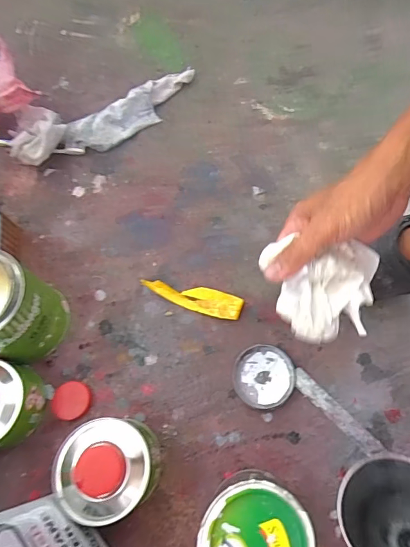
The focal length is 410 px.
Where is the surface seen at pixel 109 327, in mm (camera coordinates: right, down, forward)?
(-128, 74, 576)

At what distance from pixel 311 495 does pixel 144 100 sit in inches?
24.70

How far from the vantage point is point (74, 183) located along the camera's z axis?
2.207ft

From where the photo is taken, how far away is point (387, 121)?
24.90 inches

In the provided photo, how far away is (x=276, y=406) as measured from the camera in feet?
1.68

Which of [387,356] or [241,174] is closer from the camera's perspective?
[387,356]

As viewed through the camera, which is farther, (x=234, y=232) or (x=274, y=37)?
(x=274, y=37)

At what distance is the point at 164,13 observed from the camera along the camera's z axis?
782mm

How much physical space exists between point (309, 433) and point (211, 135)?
0.47m

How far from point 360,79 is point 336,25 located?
130 mm

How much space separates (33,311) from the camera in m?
0.49

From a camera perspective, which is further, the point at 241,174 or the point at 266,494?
the point at 241,174

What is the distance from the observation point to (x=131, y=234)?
631mm

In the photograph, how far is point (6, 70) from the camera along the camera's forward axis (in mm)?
668

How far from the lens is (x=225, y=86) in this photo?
2.306ft

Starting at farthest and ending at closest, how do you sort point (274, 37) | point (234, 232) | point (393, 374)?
point (274, 37) → point (234, 232) → point (393, 374)

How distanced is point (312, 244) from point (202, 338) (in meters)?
0.25

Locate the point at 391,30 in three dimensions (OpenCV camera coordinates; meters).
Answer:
(0.335, -0.435, 0.702)

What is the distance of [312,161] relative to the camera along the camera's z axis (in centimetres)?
62.9

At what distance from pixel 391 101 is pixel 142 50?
0.45 m

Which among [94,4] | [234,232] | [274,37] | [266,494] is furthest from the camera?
[94,4]

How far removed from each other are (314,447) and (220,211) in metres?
0.34

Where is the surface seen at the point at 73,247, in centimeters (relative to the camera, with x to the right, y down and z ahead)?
(-19.4, -3.9, 63.3)
